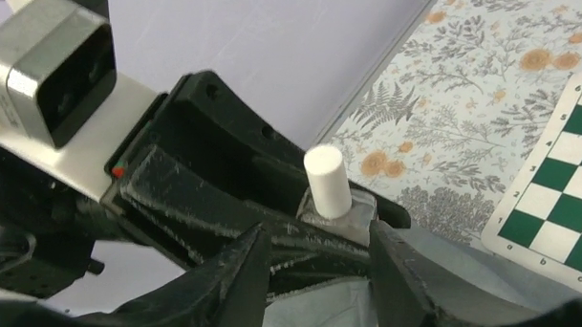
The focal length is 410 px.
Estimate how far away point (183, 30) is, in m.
0.616
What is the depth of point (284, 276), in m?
0.202
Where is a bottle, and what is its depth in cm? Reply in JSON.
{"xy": [338, 207], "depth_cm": 17.4}
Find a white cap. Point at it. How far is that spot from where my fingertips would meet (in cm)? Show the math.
Where the fingertips would meet: at (318, 231), depth ~ 14.9 cm
White cap: at (324, 165), depth ~ 15.8 cm
Ahead = object depth - fingertip depth = 15.8 - 14.9 = 0.9 cm
Right of the fingertips ~ 0.2 cm
Down from the fingertips ~ -2.4 cm
Straight-line distance = sqrt(ahead**2 + right**2 + down**2) = sqrt(0.9**2 + 0.2**2 + (-2.4)**2) = 2.6 cm
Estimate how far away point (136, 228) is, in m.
0.181
